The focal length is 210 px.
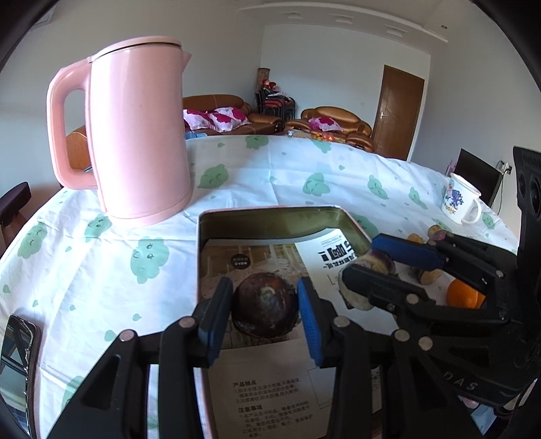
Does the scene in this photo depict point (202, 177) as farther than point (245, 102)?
No

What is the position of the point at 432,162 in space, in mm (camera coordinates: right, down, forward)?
(2689, -1092, 2357)

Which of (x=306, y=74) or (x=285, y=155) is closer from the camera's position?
(x=285, y=155)

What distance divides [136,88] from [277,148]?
270 millimetres

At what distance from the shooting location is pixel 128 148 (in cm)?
17.6

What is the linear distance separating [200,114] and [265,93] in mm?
2091

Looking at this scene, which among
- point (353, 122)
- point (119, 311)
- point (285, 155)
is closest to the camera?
point (119, 311)

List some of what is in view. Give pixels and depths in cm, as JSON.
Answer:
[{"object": "paper-lined gold metal tin", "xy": [271, 215], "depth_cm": 20.5}, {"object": "brown wooden door", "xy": [400, 111], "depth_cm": 290.7}, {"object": "round dark-brown fruit", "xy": [265, 310], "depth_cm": 10.3}]

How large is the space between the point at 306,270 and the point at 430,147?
12.673ft

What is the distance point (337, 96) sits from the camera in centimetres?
328.4

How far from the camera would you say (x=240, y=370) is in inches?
4.58

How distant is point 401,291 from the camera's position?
8.8 cm

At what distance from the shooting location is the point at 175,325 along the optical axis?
0.073m

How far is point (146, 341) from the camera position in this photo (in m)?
0.066

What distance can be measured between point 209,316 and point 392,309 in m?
0.091

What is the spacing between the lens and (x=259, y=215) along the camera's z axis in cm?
20.2

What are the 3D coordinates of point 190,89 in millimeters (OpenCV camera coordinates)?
(-1074, -2061, 2352)

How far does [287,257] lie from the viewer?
20.8 centimetres
